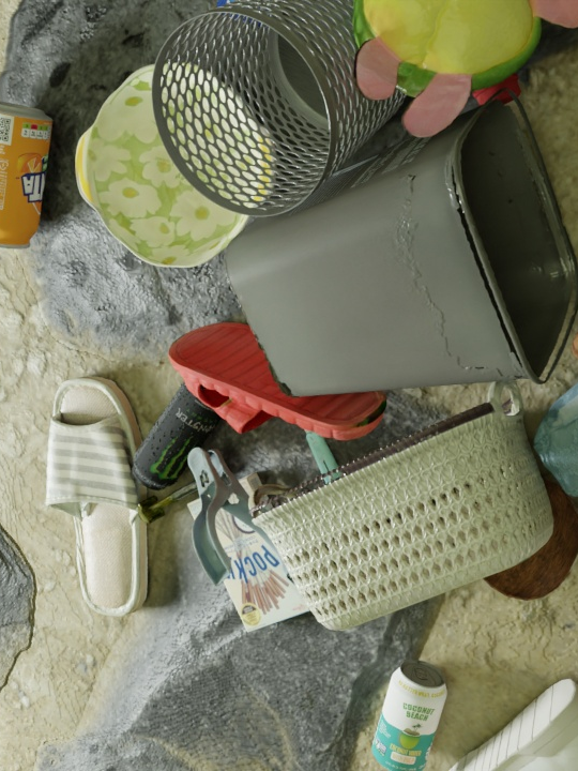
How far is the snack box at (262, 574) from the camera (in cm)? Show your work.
Edges: (240, 477), (285, 620)
Actual size across the line of sight ≈ 15.5 cm
Apparent size = sqrt((285 - 240)^2 + (620 - 477)^2) = 150 px
Focal length ≈ 980 px
Distance from the camera = focal length * actual size / apparent size = 980 * 15.5 / 150 = 101.3 cm
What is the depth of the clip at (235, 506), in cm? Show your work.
Edges: (196, 447), (219, 582)
Actual size across the line of sight ≈ 13.4 cm
Apparent size = sqrt((219 - 196)^2 + (582 - 447)^2) = 137 px
Distance from the camera = focal length * actual size / apparent size = 980 * 13.4 / 137 = 95.9 cm
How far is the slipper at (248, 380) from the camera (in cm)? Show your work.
Edges: (174, 341), (364, 436)
Actual size across the line of sight ≈ 19.8 cm
Apparent size = sqrt((364 - 174)^2 + (436 - 341)^2) = 212 px
Distance from the camera = focal length * actual size / apparent size = 980 * 19.8 / 212 = 91.5 cm
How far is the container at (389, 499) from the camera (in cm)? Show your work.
Edges: (293, 583), (533, 454)
Actual size across the line of sight ≈ 23.2 cm
Apparent size = sqrt((533 - 293)^2 + (583 - 454)^2) = 272 px
Distance from the camera = focal length * actual size / apparent size = 980 * 23.2 / 272 = 83.6 cm
